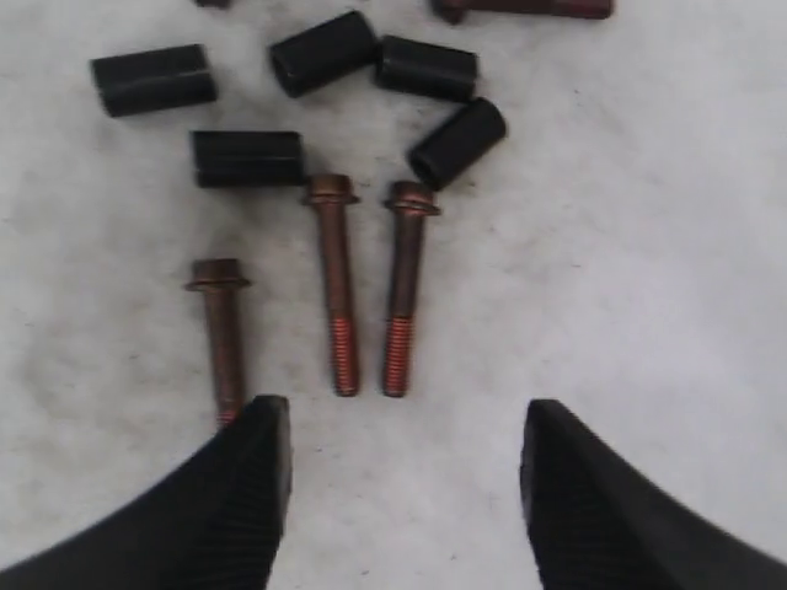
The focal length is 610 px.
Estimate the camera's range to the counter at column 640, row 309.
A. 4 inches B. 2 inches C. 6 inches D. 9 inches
D.

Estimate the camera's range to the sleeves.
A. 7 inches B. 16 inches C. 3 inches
A.

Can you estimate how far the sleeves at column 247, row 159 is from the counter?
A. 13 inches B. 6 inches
B.

